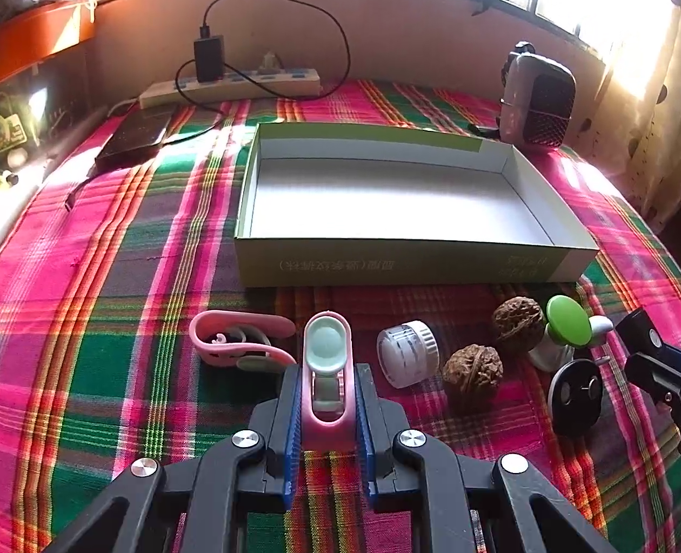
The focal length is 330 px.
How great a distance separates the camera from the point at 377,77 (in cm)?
51.3

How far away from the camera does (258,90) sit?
391 mm

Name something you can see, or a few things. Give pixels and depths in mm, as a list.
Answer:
- empty box (401, 262): 174 mm

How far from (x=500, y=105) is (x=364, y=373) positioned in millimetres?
645

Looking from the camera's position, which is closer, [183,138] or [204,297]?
[204,297]

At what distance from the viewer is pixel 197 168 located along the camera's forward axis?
26.1 cm

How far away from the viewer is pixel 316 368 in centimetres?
10.6

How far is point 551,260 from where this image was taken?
18.8 centimetres

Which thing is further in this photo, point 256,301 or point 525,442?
point 256,301

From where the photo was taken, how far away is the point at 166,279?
0.585ft

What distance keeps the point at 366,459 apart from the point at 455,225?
7.81 inches

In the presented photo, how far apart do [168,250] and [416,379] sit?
166mm

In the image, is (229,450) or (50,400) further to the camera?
(50,400)

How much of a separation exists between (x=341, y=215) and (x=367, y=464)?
178 mm

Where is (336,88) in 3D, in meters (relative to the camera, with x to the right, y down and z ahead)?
(-0.003, -0.285, 0.449)

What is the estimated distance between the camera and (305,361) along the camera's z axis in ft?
0.355

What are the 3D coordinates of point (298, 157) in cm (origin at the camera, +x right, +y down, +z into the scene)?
(-3.5, -10.3, 27.3)

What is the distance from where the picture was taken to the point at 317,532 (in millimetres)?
101
